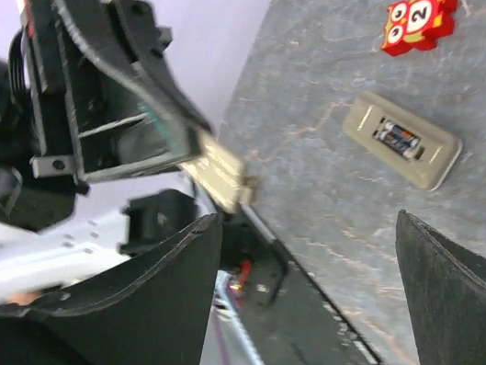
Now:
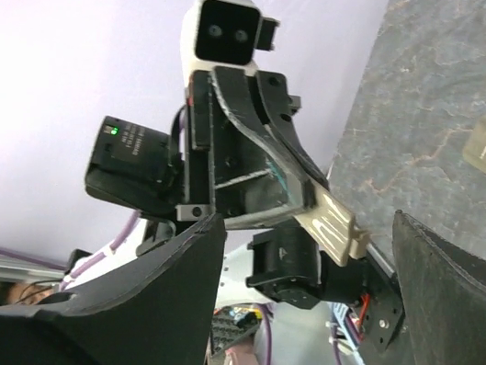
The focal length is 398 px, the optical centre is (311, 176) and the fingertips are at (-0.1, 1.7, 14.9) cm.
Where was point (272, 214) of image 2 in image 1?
[152, 163]
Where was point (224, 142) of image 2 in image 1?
[84, 83]
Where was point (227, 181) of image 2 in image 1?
[93, 128]
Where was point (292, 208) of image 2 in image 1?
[175, 156]
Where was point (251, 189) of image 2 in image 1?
[124, 137]
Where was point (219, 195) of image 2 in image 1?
[84, 144]
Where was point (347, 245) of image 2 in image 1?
[238, 192]
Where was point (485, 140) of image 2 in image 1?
[363, 114]
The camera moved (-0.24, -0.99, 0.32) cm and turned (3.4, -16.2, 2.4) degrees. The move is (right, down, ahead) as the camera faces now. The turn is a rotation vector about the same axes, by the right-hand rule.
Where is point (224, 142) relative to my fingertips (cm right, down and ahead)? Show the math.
Same point in image 1: (84, 83)
Lens distortion: too large to triangulate
Estimated depth ≈ 24.0 cm
Right of the camera = (x - centre x) * depth / focal length = (224 - 311) * 24.0 / 398 = -5.2 cm
Down from the camera = (y - centre y) * depth / focal length = (142 - 176) * 24.0 / 398 = -2.1 cm
From the fingertips = (right, down, depth) - fingertips = (-5.2, -2.1, 24.0) - (-0.1, 1.7, 14.9) = (-5.1, -3.8, 9.1) cm
Is that point where the fingertips would close? no
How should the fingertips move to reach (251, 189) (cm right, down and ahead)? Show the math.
Same point in image 1: (124, 137)
Lens distortion: small, but the shift is too small to rely on once the turn is undone
Estimated depth ≈ 22.4 cm
Right of the camera = (x - centre x) * depth / focal length = (251 - 311) * 22.4 / 398 = -3.4 cm
Down from the camera = (y - centre y) * depth / focal length = (189 - 176) * 22.4 / 398 = 0.7 cm
From the fingertips = (right, down, depth) - fingertips = (-3.4, 0.7, 22.4) - (-0.1, 1.7, 14.9) = (-3.3, -1.0, 7.5) cm
Is that point where the fingertips would close? no
